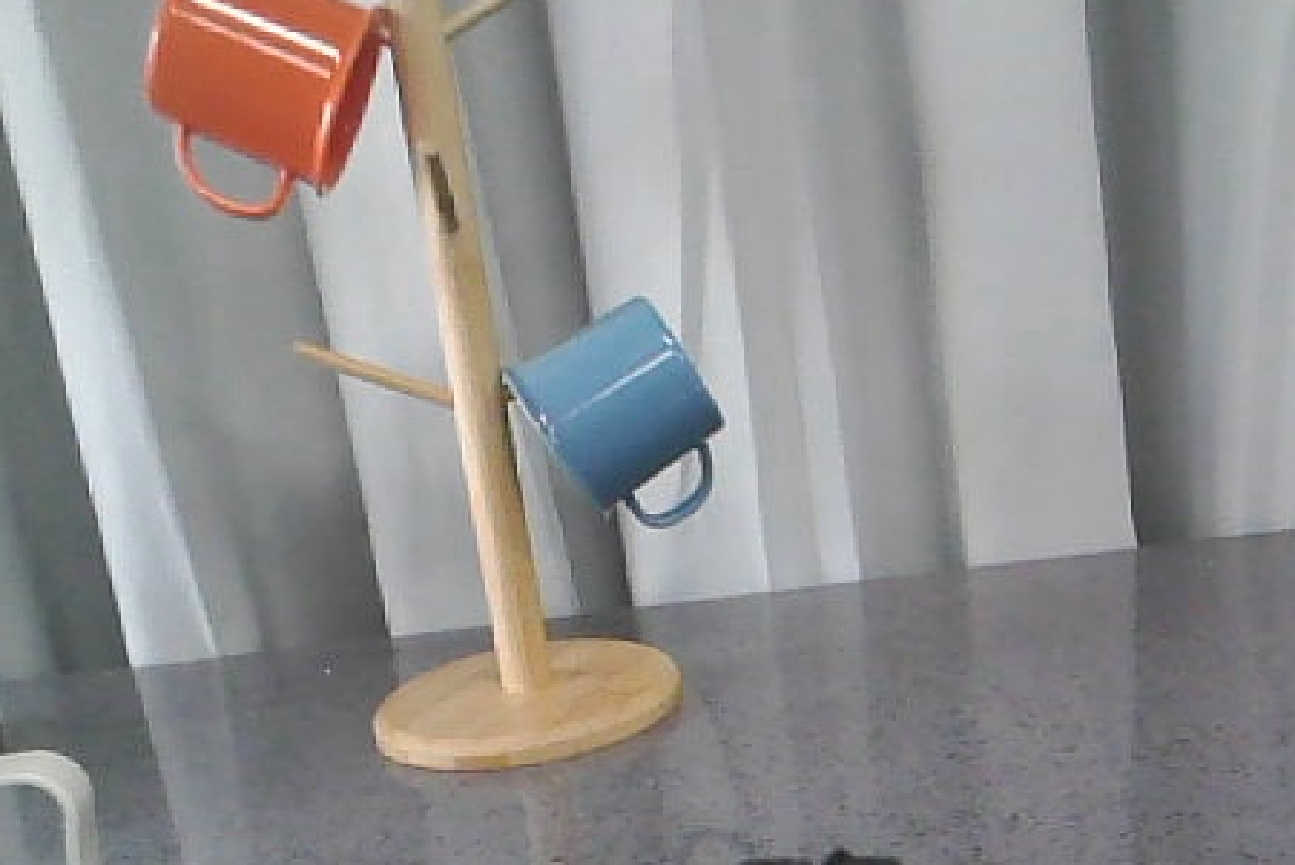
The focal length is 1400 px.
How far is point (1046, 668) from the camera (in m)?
0.602
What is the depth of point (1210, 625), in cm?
63.1
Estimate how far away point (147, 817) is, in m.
0.549
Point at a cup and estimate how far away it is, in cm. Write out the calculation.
Position in the image: (621, 406)
Opposite edges: (560, 467), (700, 376)
Span in the image = sqrt((700 - 560)**2 + (467 - 376)**2) = 167 px
Real span ~ 6.8 cm
Depth = focal length * real span / span in the image = 1400 * 6.8 / 167 = 57.0 cm
